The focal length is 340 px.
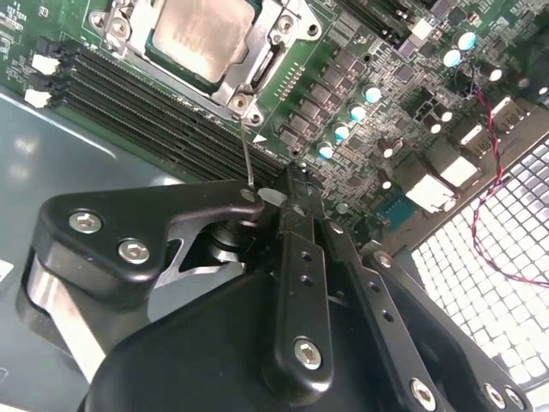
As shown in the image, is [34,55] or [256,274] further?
[34,55]

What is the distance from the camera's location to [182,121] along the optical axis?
0.199 m

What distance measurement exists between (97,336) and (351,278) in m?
0.062

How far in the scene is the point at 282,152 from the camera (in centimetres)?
21.0

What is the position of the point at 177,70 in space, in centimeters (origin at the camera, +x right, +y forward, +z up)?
(-5.1, 18.3, 7.2)

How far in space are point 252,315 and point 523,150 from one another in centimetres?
16.6

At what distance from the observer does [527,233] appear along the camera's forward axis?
0.147 metres

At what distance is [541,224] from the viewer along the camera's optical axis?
0.470 ft

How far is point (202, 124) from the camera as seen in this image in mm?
201

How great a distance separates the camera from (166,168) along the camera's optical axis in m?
0.219

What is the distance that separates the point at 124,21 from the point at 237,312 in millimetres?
161

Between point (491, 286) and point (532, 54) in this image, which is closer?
point (491, 286)

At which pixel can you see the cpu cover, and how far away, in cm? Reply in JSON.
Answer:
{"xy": [273, 42], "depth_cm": 17.3}

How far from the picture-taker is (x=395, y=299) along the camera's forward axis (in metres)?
0.103

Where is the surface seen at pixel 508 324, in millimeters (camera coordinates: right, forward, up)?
(96, 137, -49)

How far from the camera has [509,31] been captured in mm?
168

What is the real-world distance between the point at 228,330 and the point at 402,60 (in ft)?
0.550
